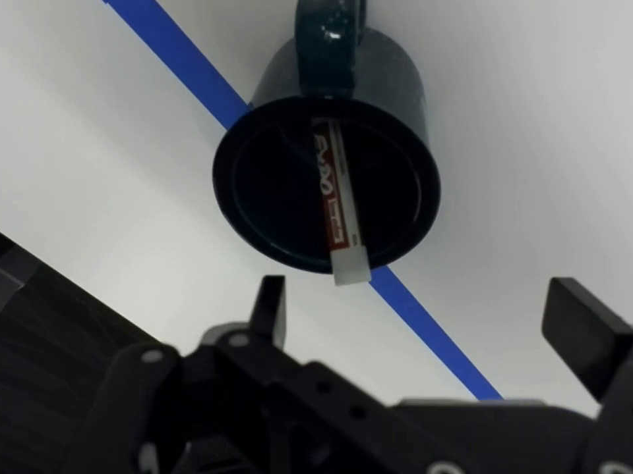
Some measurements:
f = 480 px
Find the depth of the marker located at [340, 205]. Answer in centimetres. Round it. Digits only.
24
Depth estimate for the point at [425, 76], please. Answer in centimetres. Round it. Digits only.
28
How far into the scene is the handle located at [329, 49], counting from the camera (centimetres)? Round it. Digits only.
19
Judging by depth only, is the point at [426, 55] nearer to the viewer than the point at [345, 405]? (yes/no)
No
